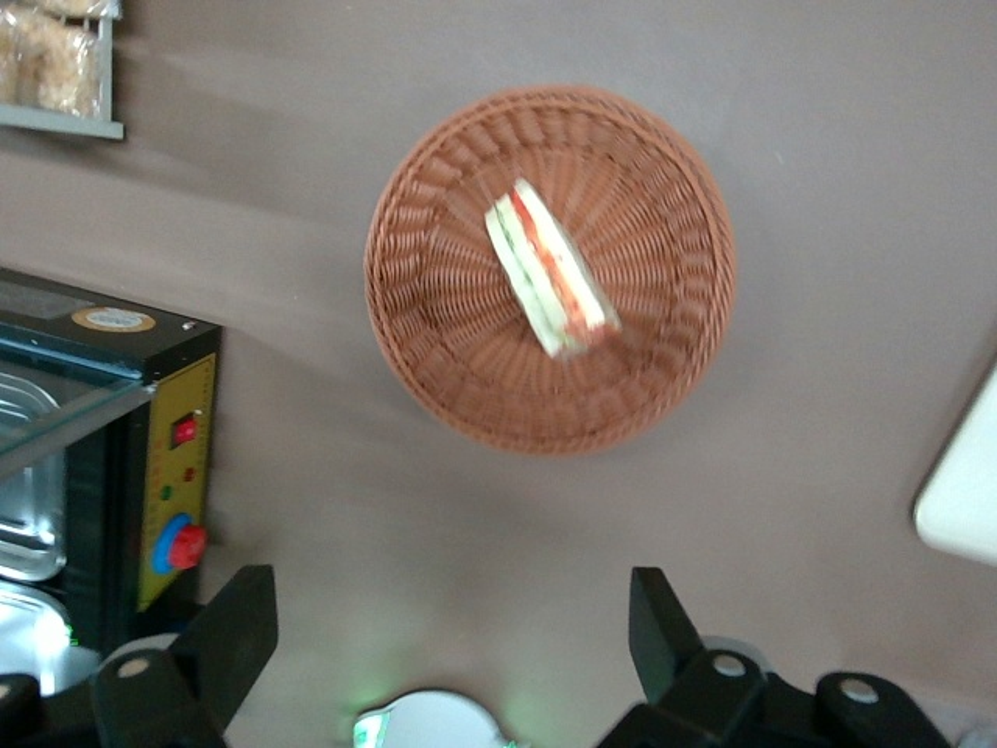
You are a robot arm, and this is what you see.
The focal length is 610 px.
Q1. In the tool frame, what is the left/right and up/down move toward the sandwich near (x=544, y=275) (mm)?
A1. 44 to the right, 83 up

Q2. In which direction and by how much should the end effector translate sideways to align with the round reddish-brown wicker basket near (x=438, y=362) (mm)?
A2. 43 to the left

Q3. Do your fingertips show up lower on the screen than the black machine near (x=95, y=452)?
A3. yes

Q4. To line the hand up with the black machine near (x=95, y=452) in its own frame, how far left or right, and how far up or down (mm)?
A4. 300 to the left, 51 down

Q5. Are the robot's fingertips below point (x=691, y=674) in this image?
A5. no

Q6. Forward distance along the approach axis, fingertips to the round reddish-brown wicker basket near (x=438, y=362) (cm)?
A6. 38.1

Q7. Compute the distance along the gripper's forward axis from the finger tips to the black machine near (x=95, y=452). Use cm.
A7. 29.6

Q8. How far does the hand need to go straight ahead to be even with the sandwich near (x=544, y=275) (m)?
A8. 0.293

